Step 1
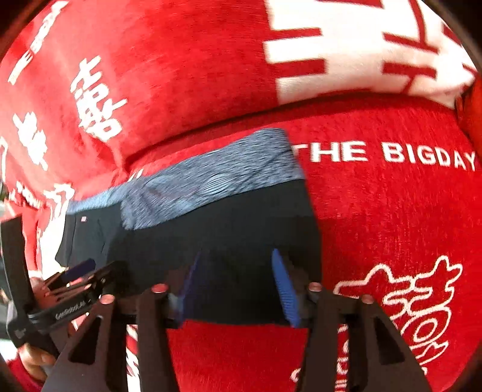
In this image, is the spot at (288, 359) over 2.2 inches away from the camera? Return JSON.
{"estimate": true}
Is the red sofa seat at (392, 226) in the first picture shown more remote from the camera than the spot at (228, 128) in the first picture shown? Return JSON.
{"estimate": false}
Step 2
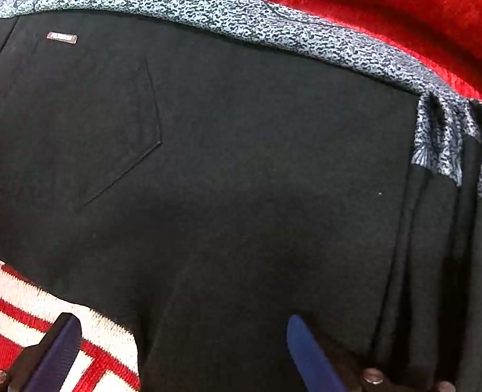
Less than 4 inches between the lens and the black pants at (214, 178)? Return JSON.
{"estimate": false}
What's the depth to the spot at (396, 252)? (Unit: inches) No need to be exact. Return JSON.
{"estimate_in": 5}
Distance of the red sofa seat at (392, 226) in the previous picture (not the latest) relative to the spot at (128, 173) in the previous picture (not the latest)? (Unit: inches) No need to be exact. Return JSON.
{"estimate_in": 17}
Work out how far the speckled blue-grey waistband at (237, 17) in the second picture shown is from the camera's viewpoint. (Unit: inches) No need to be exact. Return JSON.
{"estimate_in": 6}
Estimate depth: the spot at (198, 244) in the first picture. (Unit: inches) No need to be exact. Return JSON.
{"estimate_in": 7}
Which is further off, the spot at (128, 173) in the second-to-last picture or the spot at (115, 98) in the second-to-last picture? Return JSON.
{"estimate": "spot at (128, 173) in the second-to-last picture"}
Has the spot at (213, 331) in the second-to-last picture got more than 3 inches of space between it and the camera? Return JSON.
{"estimate": true}
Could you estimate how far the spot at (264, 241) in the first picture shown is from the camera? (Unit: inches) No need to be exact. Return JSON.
{"estimate_in": 6}
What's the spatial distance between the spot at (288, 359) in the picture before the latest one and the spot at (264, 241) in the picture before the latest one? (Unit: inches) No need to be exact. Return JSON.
{"estimate_in": 5}
